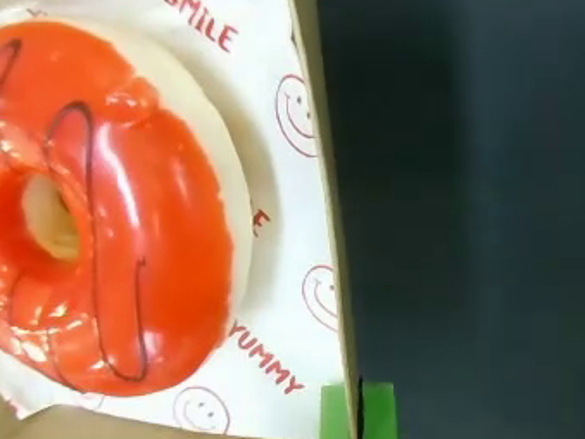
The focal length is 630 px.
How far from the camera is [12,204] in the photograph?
13.1 cm

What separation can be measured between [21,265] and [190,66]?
5.8cm

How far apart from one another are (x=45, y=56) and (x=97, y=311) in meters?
0.052

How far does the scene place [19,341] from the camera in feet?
0.435

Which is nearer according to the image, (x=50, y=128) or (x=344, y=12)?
(x=50, y=128)

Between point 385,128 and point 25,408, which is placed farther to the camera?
point 385,128

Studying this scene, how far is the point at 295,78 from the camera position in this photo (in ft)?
0.407

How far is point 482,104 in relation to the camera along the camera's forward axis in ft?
0.664

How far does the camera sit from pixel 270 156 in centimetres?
13.2

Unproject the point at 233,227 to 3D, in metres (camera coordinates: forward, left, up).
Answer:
(0.123, 0.012, -0.001)

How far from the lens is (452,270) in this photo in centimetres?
22.3

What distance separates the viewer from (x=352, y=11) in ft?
0.683

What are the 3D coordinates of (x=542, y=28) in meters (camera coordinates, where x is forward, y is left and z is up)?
(0.188, -0.082, 0.063)

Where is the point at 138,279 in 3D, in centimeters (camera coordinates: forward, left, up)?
(11.8, 3.0, -1.1)

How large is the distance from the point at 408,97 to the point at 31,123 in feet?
0.440

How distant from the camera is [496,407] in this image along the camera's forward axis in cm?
23.3

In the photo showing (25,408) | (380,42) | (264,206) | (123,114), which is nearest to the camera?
(123,114)

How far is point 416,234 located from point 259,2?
0.413ft

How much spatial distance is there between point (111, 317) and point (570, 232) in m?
0.157

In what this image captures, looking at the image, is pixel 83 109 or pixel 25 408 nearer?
pixel 83 109

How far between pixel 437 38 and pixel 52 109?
0.136m

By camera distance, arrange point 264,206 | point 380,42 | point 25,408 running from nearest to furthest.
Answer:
point 264,206 → point 25,408 → point 380,42

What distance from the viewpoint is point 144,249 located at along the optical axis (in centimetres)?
11.5
